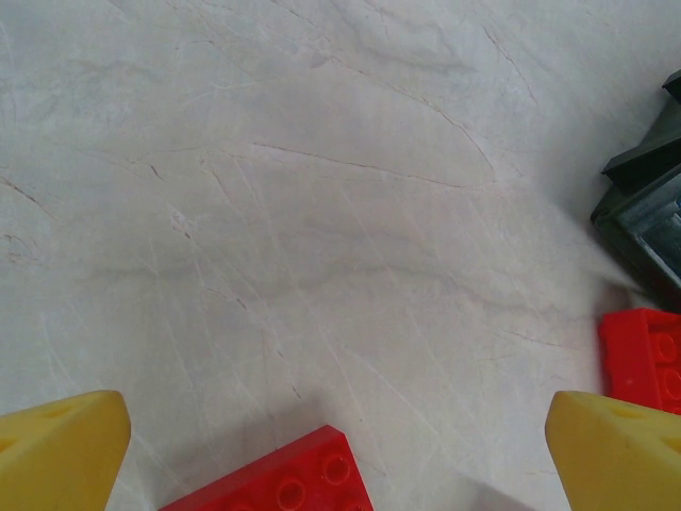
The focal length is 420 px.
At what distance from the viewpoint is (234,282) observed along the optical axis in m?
0.158

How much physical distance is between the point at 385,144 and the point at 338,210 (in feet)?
0.135

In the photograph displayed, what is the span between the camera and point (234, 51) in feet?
0.583

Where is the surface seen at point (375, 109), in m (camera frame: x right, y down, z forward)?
(0.019, -0.069, 0.194)

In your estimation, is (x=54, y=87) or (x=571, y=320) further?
(x=571, y=320)

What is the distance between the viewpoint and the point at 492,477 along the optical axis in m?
0.173

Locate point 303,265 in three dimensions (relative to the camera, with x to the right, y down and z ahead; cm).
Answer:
(-1.2, 0.4, 16.7)

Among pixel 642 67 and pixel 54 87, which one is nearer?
pixel 54 87

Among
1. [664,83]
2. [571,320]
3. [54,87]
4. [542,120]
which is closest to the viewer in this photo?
[54,87]

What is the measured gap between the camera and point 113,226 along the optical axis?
0.488 feet

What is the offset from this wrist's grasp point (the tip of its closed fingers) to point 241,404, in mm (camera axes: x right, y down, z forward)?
(-34, 18, 57)

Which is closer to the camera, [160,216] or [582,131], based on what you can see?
[160,216]

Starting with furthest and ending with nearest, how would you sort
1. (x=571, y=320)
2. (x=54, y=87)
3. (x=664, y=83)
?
(x=664, y=83) → (x=571, y=320) → (x=54, y=87)

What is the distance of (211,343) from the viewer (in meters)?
0.151

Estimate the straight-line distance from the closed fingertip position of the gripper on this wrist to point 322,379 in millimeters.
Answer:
69

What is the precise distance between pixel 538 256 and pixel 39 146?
0.217 metres

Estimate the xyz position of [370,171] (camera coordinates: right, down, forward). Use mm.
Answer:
(16, -38, 186)

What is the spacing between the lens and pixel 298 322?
0.531 ft

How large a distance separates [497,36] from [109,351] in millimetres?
243

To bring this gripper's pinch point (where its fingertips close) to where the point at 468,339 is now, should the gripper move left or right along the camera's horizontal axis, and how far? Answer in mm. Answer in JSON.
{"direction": "right", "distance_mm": 58}

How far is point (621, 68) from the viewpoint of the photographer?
0.842 ft

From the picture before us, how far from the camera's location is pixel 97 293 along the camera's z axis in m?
0.143

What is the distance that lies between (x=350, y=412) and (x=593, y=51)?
255 millimetres

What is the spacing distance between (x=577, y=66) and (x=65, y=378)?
0.297 m

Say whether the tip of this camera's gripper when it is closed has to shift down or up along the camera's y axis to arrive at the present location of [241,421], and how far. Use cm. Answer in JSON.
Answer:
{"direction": "down", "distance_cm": 2.3}

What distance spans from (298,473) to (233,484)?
2.1 cm

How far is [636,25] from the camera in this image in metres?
0.271
